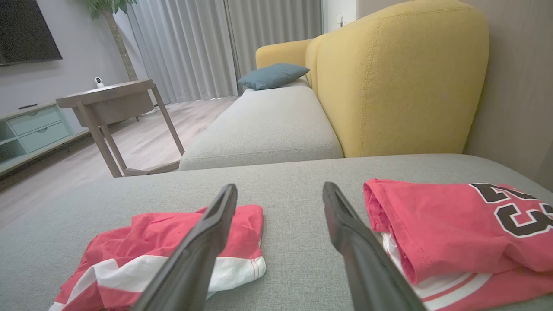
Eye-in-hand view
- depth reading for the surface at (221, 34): 3.31 m.
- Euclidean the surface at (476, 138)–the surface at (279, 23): 3.48 m.
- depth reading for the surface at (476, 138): 0.54 m.
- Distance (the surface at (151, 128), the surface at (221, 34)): 1.94 m.
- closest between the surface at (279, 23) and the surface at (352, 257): The surface at (352, 257).
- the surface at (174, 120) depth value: 2.71 m.
